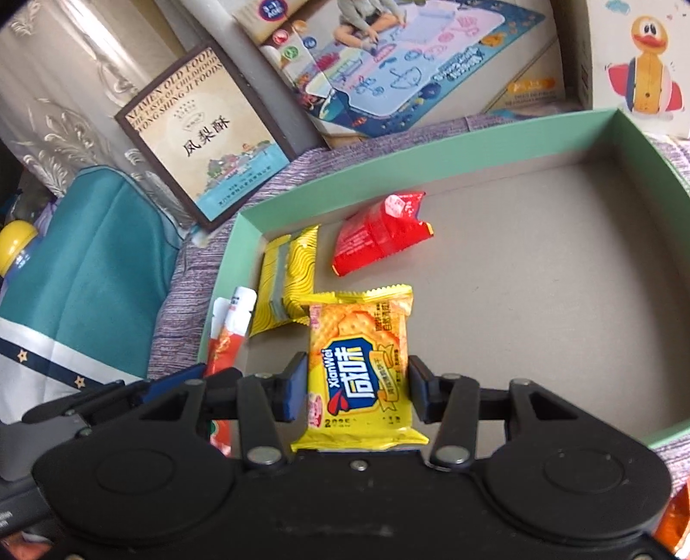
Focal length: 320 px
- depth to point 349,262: 25.4cm
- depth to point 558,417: 6.7cm
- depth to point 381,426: 12.3cm
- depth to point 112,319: 34.3cm
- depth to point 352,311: 14.7cm
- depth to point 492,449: 15.2cm
